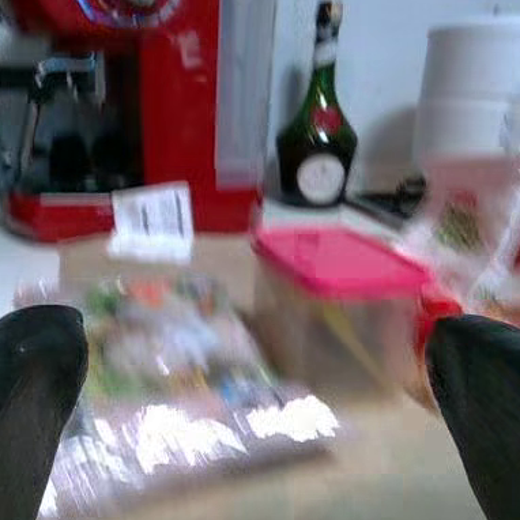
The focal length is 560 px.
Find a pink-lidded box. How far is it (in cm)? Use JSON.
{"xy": [338, 297], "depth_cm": 23.7}
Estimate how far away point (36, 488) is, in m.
0.081
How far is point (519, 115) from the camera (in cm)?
28.9
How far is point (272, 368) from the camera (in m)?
0.269
